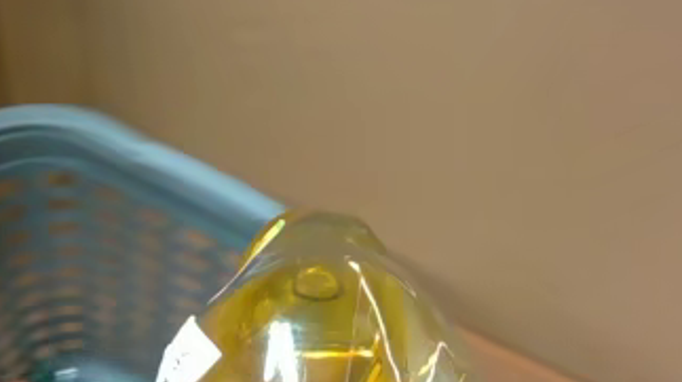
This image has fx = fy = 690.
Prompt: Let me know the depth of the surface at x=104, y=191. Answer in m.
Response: 0.459 m

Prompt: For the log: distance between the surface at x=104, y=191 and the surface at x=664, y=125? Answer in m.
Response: 0.402 m

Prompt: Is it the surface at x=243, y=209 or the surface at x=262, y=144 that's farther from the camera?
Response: the surface at x=262, y=144

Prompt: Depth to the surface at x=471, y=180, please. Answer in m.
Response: 0.615 m

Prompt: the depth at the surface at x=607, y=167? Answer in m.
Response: 0.551 m

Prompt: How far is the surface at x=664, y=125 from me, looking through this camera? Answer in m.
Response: 0.508 m

